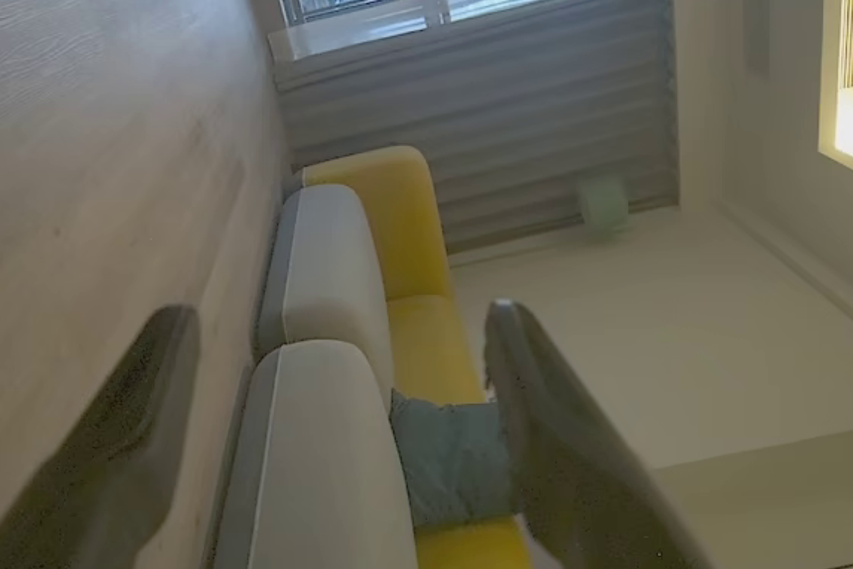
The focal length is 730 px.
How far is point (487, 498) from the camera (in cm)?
197.1
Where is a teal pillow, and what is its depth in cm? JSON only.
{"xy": [448, 435], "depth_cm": 212.3}
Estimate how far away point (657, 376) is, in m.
2.868
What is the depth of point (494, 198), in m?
4.028
